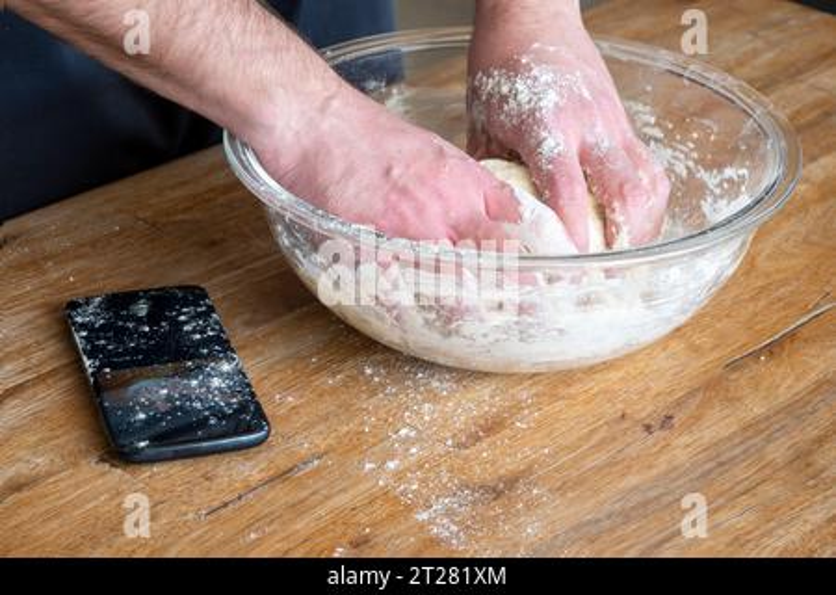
- How much jaw opening does the black smartphone at column 166, row 374 require?
- 8.4 cm
- Measure longest side of the clear glass mixing bowl at column 543, row 290.
- 26.9 cm
- How far off is the black smartphone at column 166, row 374 from whoever took this picture?
- 101.6 cm
